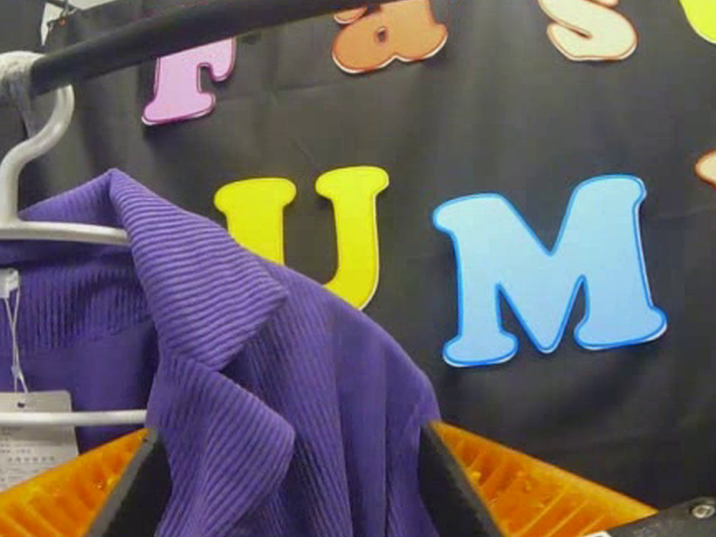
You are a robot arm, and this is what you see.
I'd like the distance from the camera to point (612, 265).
The depth is 0.750 metres.
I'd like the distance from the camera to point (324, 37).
The depth is 0.964 metres.
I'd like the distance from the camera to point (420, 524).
The depth is 0.260 metres.
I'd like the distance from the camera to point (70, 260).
The depth is 0.218 metres.
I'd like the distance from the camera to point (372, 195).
The depth is 0.887 metres.
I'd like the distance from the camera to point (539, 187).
The depth is 0.803 metres.
